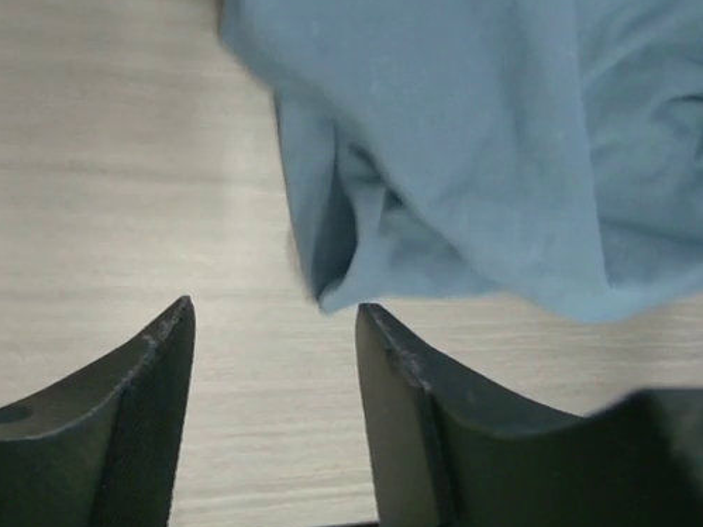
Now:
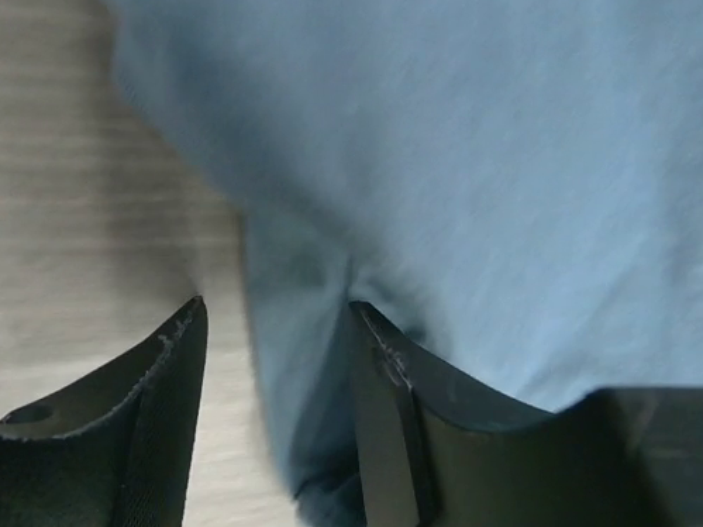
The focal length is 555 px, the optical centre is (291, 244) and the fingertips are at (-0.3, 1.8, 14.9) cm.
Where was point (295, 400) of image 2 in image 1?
[312, 226]
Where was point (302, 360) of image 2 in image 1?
[315, 196]
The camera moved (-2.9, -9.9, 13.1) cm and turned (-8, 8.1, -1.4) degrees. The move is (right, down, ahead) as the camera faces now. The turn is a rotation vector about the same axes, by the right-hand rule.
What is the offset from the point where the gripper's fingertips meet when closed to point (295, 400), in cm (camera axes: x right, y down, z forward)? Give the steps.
Same point in image 1: (312, 226)
Lens distortion: small
Corrected for the turn = (312, 226) rotated by (8, -8.1, 1.4) degrees = (234, 147)
Parallax in y = 147 - 400 = -253 px
Pixels from centre = 147 - 244 = -97 px
Depth = (focal length · move down - pixels from centre · move ahead) / parallax = (555 · (-9.9) - (-97) · 13.1) / (-253) = (-5494.5 - (-1270.7)) / (-253) = -4223.8 / (-253) = 16.7 cm
Right of the camera = (x - centre x) · depth / focal length = (295 - 291) · 16.7 / 555 = 0.1 cm
Down from the camera = (y - centre y) · depth / focal length = (400 - 244) · 16.7 / 555 = 4.7 cm
Offset = (right, down, depth) - fingertips = (0.1, 4.7, 16.7) - (-0.3, 1.8, 14.9) = (0.4, 2.9, 1.8) cm
Between the fingers? no
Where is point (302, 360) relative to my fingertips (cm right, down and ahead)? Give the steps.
Same point in image 1: (315, 196)
Lens distortion: small
Corrected for the turn = (315, 196) rotated by (8, -8.1, 1.4) degrees = (238, 116)
Parallax in y = 116 - 360 = -244 px
Pixels from centre = 116 - 244 = -128 px
Depth = (focal length · move down - pixels from centre · move ahead) / parallax = (555 · (-9.9) - (-128) · 13.1) / (-244) = (-5494.5 - (-1676.8)) / (-244) = -3817.7 / (-244) = 15.6 cm
Right of the camera = (x - centre x) · depth / focal length = (302 - 291) · 15.6 / 555 = 0.3 cm
Down from the camera = (y - centre y) · depth / focal length = (360 - 244) · 15.6 / 555 = 3.3 cm
Offset = (right, down, depth) - fingertips = (0.3, 3.3, 15.6) - (-0.3, 1.8, 14.9) = (0.6, 1.5, 0.7) cm
Between the fingers? maybe
